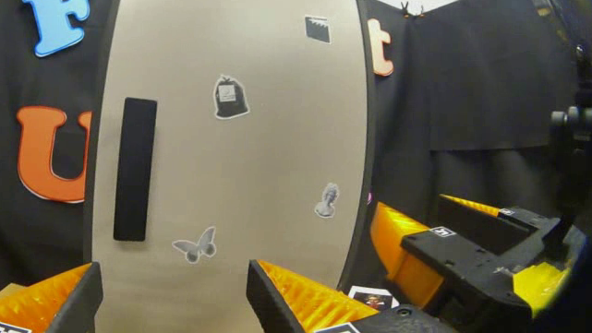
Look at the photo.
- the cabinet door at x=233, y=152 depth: 30.3 centimeters.
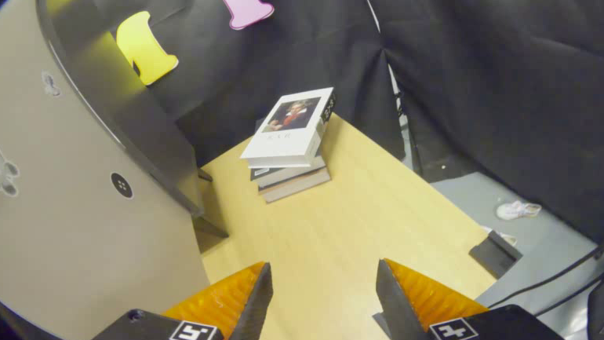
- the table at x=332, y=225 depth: 41.5 centimeters.
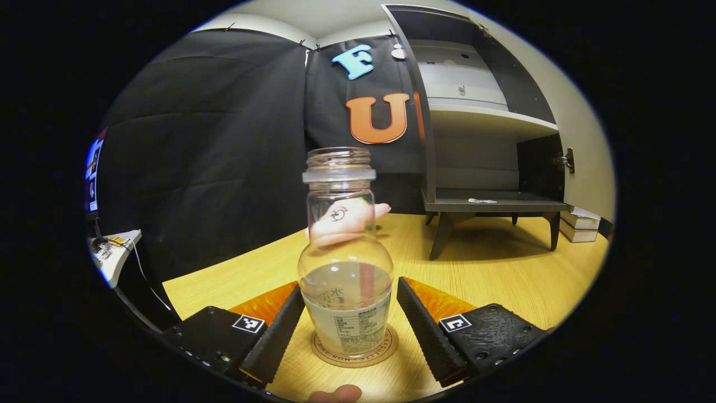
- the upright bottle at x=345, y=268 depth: 9.5 centimeters.
